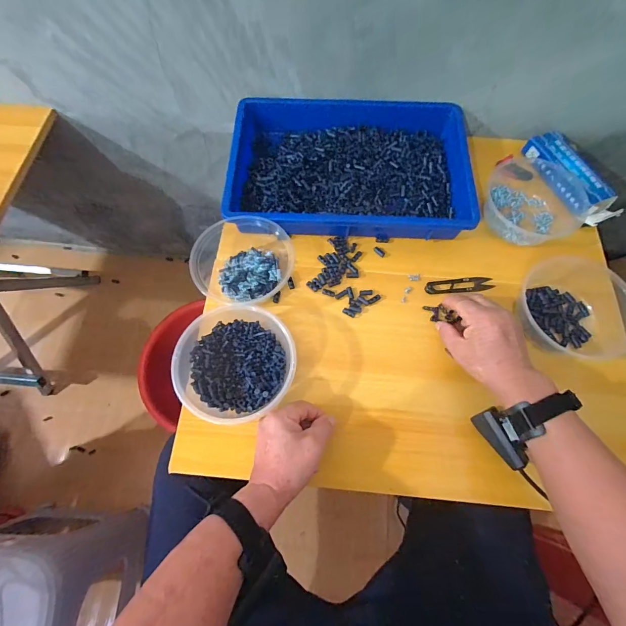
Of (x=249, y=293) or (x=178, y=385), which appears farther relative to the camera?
(x=249, y=293)

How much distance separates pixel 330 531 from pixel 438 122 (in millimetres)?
916

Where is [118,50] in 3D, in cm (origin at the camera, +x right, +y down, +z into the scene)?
(-31.3, -42.2, 55.0)

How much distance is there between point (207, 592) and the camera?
26.3 centimetres

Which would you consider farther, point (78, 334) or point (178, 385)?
point (78, 334)

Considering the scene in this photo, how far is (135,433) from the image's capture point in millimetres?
927

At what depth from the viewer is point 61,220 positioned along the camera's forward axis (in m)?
1.042

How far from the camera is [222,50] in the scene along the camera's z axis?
0.537m

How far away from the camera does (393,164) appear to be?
0.566 meters

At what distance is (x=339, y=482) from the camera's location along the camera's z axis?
41.5 cm

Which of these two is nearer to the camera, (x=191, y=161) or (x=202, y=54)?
(x=202, y=54)

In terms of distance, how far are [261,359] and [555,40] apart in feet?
1.954

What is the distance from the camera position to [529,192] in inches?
22.11

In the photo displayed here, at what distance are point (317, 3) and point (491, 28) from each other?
24.0 cm

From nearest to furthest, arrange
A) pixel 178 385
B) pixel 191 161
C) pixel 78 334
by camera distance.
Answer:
pixel 178 385
pixel 191 161
pixel 78 334

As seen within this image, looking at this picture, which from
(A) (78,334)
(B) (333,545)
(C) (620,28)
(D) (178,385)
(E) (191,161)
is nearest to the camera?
(D) (178,385)

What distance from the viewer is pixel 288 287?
509 millimetres

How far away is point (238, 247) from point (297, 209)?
0.358 feet

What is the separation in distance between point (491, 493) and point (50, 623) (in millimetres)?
723

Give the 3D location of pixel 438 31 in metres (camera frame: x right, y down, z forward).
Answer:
(0.174, -0.390, 0.473)

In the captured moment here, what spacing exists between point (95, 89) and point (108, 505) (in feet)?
3.031

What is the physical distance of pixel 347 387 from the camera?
1.495 feet

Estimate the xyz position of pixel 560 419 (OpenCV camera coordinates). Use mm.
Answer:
(248, 107, 343)
